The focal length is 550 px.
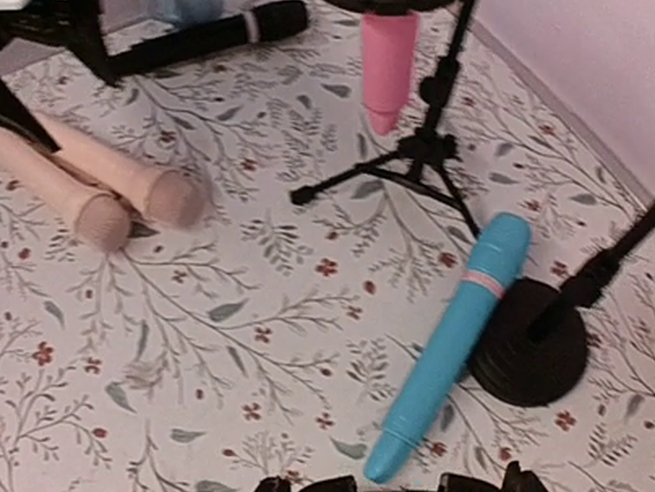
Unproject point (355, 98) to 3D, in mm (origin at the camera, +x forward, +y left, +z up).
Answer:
(565, -28, 154)

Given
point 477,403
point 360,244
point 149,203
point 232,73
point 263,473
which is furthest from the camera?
point 232,73

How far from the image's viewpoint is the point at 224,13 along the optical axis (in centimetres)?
62.4

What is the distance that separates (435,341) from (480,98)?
307mm

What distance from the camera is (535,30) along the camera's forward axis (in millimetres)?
595

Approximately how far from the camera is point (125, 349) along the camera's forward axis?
0.417 m

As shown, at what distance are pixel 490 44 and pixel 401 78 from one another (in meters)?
0.404

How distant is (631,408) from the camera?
1.350 feet

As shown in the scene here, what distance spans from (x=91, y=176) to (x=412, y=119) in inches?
12.66

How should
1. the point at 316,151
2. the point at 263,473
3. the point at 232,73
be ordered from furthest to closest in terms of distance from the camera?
the point at 232,73
the point at 316,151
the point at 263,473

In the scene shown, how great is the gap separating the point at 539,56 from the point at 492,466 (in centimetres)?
47.7

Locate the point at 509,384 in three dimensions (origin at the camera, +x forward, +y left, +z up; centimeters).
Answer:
(40.8, -14.1, -10.9)

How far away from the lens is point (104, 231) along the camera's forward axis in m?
0.427

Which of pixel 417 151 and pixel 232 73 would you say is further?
pixel 232 73

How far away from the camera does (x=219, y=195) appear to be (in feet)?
1.621

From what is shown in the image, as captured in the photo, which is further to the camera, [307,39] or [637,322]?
[307,39]

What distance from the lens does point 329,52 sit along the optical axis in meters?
0.599

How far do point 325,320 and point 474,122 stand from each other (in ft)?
0.894

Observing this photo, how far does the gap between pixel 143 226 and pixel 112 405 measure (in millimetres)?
159

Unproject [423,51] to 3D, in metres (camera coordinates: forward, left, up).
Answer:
(0.612, -0.110, 0.228)

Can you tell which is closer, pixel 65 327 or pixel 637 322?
pixel 65 327

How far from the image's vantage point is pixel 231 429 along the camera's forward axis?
1.290 feet

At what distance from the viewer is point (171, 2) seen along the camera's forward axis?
0.541 meters
